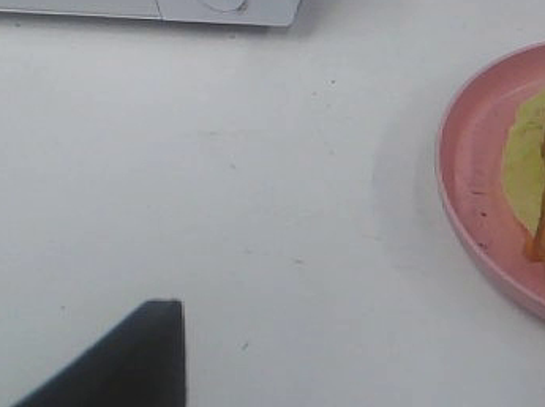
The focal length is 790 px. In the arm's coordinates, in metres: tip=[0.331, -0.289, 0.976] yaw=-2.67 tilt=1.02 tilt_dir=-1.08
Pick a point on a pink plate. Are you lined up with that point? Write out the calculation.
Pink plate: at (479, 194)
Where the gripper would land if it went straight down: below the picture
Error right in the picture ≈ 0.061 m
Error up in the picture ≈ 0.205 m
Picture right, in the arm's axes = (cos(yaw), sin(yaw)) = (cos(-2.67), sin(-2.67)) = (-0.891, -0.454)
Picture up, in the arm's axes = (-sin(yaw), cos(yaw)) = (0.454, -0.891)
Move = error right × picture right + error up × picture up = 0.061 × (-0.891, -0.454) + 0.205 × (0.454, -0.891) = (0.039, -0.210) m
Target = tip + move = (0.331, -0.289) + (0.039, -0.210) = (0.370, -0.499) m
Length of the move = √(0.039² + (-0.210)²) = 0.214 m
Lined up (within 0.02 m)? 0.214 ≥ 0.02, so no
